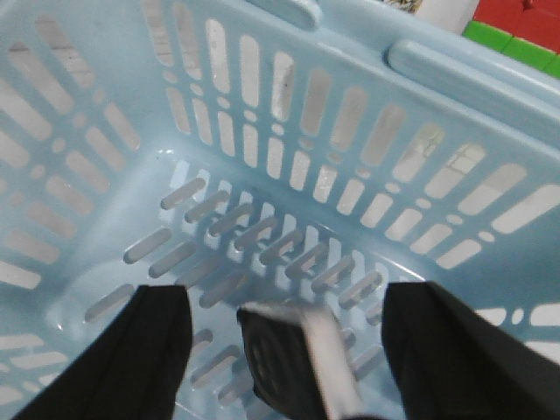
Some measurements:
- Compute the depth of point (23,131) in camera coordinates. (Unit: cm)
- 22.7 centimetres.
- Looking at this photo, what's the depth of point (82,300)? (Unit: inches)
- 12.0 inches.
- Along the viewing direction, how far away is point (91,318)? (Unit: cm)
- 30.0 centimetres.
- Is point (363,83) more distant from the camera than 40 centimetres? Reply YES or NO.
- NO.
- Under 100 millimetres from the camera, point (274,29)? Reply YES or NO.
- NO.
